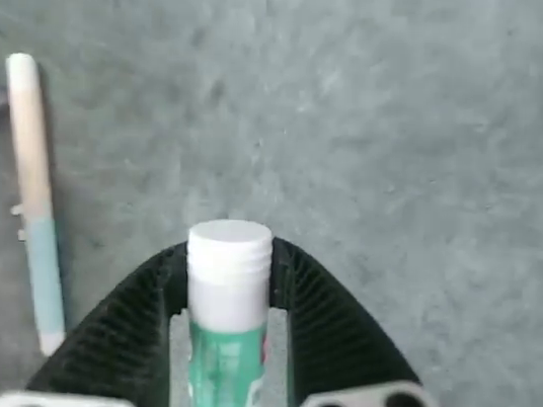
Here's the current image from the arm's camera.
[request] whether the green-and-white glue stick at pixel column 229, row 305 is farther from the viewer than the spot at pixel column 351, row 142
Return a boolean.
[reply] False
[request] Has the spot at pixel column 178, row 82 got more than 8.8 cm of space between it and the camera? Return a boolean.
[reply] True
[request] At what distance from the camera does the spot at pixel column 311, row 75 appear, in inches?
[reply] 7.9 in.
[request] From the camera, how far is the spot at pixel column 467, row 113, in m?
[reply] Roughly 0.205 m.
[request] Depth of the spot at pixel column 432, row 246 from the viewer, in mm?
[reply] Estimated at 219 mm.
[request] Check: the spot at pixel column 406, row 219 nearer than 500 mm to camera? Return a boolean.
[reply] True
